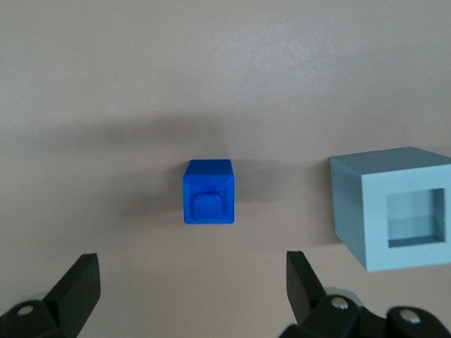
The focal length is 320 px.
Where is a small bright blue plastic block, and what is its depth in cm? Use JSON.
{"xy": [209, 178], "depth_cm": 28.0}
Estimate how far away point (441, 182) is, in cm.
26.7
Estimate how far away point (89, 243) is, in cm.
36.2
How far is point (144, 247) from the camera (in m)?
0.362
